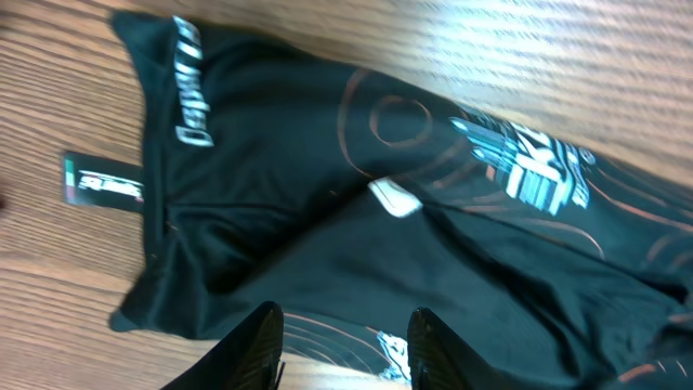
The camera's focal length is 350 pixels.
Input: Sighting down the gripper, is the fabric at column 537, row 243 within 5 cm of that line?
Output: no
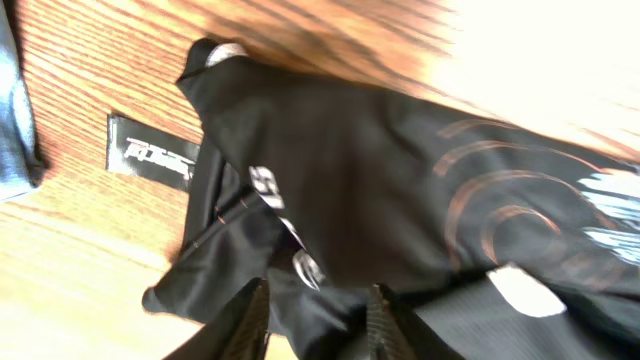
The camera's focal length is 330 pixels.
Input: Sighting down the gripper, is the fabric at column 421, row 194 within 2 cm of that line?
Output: no
